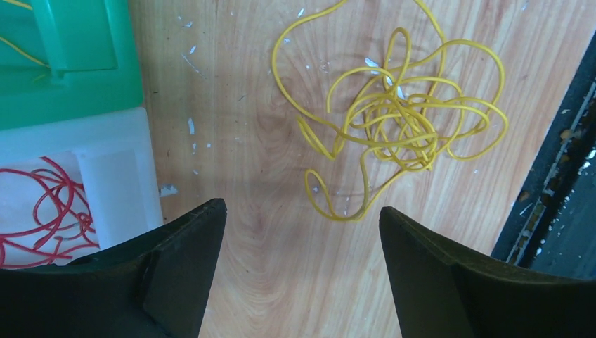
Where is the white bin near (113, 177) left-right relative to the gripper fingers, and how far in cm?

Measured sideways from the fingers, the position of the white bin near (113, 177) is 7.8cm to the left.

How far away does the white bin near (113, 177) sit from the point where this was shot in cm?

Relative to the camera, the white bin near (113, 177) sits at a depth of 12.5cm.

